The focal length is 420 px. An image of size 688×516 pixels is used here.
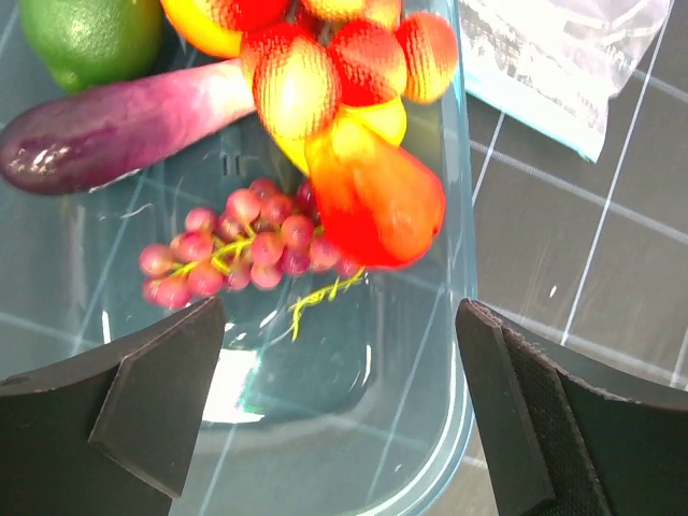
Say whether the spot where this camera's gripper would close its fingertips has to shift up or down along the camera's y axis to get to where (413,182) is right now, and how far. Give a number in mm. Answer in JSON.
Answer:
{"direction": "up", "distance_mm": 53}

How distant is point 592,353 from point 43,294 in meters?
0.382

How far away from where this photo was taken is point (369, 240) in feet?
0.641

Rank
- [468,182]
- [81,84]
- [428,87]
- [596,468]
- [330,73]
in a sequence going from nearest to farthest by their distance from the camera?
1. [596,468]
2. [330,73]
3. [428,87]
4. [81,84]
5. [468,182]

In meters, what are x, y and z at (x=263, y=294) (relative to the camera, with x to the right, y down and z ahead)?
(-0.054, 0.024, 0.277)

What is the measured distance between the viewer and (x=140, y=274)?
0.867 ft

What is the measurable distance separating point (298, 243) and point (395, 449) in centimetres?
16.4

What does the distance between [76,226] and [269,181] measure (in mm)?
124

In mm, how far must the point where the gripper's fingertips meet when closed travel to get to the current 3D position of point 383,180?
68

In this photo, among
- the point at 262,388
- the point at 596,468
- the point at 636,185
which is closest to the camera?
the point at 596,468

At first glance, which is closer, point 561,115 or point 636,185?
point 561,115

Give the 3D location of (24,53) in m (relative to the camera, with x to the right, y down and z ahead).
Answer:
(-0.196, -0.125, 0.255)

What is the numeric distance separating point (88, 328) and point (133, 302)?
31 millimetres

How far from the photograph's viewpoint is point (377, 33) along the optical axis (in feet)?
0.567

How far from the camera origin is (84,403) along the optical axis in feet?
0.233

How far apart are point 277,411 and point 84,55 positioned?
0.765 feet

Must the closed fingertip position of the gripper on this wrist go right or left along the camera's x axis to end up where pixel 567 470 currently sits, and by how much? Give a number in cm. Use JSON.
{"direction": "right", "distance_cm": 4.3}

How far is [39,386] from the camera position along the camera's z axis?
0.066m

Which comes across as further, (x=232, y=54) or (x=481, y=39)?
(x=481, y=39)

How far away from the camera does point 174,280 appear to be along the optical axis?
0.238 metres

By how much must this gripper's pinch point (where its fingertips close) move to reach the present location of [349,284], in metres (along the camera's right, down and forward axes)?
(0.006, 0.000, 0.136)

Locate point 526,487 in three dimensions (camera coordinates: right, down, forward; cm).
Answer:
(4.0, 5.1, 9.2)

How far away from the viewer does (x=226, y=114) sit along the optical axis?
9.56 inches

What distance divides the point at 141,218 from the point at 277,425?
0.160m

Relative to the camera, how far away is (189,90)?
22.8 centimetres

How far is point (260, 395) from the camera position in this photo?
276 mm
